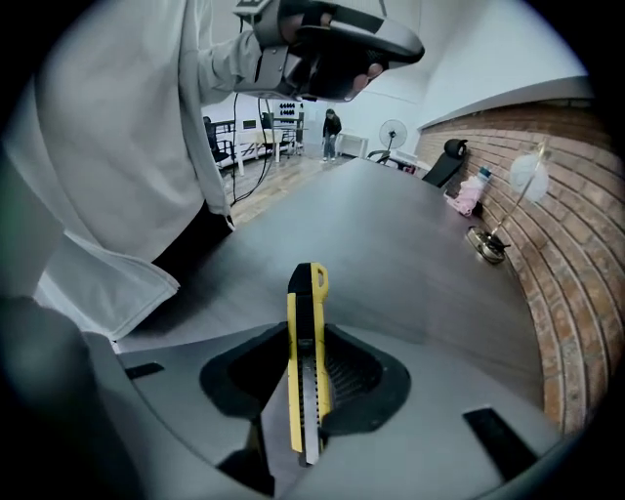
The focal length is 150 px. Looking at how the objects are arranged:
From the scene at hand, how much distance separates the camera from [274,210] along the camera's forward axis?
0.313 metres

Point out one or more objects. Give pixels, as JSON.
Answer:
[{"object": "knife", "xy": [304, 376]}, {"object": "shirt", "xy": [117, 145]}]

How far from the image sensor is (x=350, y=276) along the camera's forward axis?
0.207 metres

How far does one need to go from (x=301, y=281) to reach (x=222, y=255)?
163 mm

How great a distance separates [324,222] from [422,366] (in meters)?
0.283

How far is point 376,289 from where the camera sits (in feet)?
0.641

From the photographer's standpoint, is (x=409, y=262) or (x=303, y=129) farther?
(x=303, y=129)

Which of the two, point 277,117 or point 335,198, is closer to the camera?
point 335,198

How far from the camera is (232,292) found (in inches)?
6.83

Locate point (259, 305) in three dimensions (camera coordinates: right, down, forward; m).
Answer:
(-0.060, 0.063, 0.167)

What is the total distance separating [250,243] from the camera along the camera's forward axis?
236 millimetres

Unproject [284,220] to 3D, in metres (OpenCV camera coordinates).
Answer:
(-0.050, -0.065, 0.290)

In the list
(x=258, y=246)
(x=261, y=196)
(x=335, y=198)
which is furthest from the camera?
(x=261, y=196)

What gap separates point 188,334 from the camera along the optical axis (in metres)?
0.127

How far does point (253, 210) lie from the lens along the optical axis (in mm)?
1832

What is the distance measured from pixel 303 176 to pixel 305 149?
7.908ft

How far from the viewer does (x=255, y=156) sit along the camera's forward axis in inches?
134.39

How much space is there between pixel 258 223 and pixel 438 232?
0.455 metres
